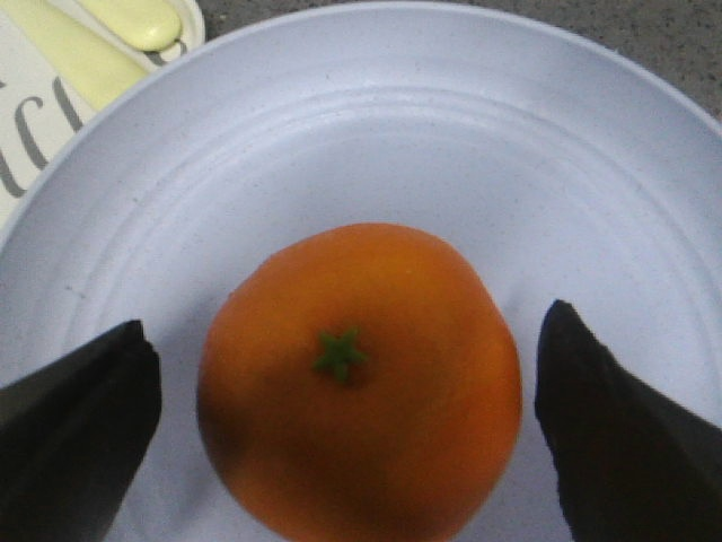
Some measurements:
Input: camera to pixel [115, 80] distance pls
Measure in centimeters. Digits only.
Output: 19.4
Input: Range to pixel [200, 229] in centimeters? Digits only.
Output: 17.5
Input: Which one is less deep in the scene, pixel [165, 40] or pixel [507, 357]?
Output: pixel [507, 357]
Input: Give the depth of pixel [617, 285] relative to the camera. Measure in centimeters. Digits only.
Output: 16.9
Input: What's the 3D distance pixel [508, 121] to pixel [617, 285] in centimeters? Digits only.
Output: 6.2
